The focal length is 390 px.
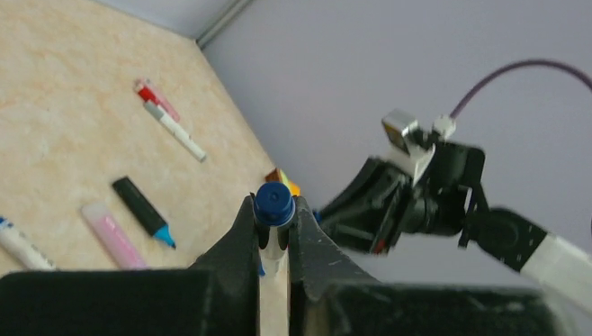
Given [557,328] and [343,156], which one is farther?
[343,156]

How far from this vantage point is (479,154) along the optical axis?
47.0cm

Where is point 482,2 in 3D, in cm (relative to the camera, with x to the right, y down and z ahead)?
(34.6, -30.8, 72.3)

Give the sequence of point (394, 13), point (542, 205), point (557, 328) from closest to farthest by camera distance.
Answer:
1. point (557, 328)
2. point (542, 205)
3. point (394, 13)

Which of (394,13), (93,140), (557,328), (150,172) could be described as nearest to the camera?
(557,328)

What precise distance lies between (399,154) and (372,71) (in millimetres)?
406

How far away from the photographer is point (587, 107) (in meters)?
0.680

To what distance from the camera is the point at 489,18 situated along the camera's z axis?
0.722 meters

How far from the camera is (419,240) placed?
80.3 cm

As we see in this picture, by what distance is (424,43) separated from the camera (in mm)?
766

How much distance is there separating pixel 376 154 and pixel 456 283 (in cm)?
29.6

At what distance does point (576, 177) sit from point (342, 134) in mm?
424

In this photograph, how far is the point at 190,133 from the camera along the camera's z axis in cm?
62.6

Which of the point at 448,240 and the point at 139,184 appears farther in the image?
the point at 448,240

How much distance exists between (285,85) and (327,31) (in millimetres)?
148

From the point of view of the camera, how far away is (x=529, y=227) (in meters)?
0.433

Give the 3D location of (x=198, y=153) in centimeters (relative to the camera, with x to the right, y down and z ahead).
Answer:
(-15.2, -2.2, 59.6)

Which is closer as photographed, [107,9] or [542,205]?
[107,9]

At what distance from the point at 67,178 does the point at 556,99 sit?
0.768 meters

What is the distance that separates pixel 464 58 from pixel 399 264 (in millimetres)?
428

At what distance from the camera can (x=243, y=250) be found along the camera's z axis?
0.300 ft

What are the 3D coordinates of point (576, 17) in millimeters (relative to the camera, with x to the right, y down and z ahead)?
(481, -259, 675)

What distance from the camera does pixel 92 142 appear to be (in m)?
0.436
